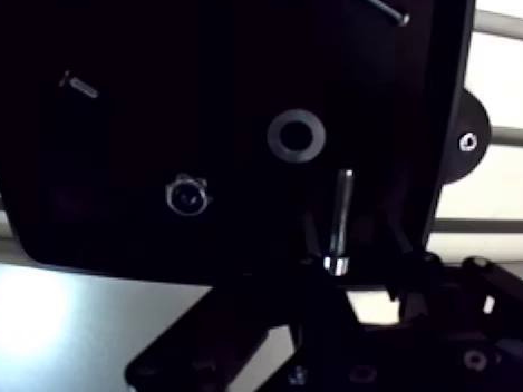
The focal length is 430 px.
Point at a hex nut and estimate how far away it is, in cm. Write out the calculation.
Position in the image: (187, 194)
Edge pixels: (165, 190), (209, 201)
Size in the image = √((209 − 165)² + (201 − 190)²) = 45 px
Physical size ≈ 2.0 cm
Distance from the camera = focal length × physical size / size in the image = 430 × 2.0 / 45 = 19.1 cm
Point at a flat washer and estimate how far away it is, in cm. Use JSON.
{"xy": [296, 135], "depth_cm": 17.0}
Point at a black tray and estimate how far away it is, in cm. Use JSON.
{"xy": [136, 107], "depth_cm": 16.4}
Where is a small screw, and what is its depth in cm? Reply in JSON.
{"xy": [78, 82], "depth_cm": 15.7}
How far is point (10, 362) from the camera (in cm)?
26.6
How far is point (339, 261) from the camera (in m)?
0.19
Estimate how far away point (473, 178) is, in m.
0.18
